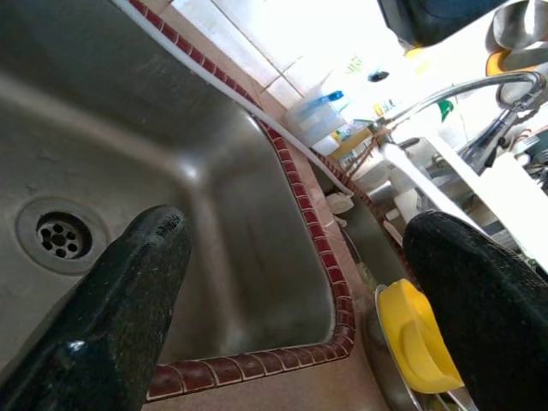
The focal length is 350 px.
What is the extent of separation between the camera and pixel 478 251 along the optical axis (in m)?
0.075

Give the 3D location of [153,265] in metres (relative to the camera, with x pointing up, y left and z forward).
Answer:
(-0.013, 0.026, 0.074)

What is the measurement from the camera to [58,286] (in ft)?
1.005

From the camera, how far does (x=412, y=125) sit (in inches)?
28.06

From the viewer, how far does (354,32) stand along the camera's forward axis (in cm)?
53.4

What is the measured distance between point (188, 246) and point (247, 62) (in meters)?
0.470

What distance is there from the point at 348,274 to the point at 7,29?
0.416 m

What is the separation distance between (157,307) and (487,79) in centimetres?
71.4

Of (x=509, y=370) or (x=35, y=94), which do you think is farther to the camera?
(x=35, y=94)

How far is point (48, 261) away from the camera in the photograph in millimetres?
310

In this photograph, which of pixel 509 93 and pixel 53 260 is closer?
pixel 53 260

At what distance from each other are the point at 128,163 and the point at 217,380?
1.137ft

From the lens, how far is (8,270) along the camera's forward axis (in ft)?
0.921

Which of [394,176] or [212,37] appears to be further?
[394,176]

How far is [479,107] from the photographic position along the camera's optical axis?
814mm

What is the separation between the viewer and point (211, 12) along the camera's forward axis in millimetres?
437

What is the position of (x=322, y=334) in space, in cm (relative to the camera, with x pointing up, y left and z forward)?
(-12.5, -4.5, 33.5)
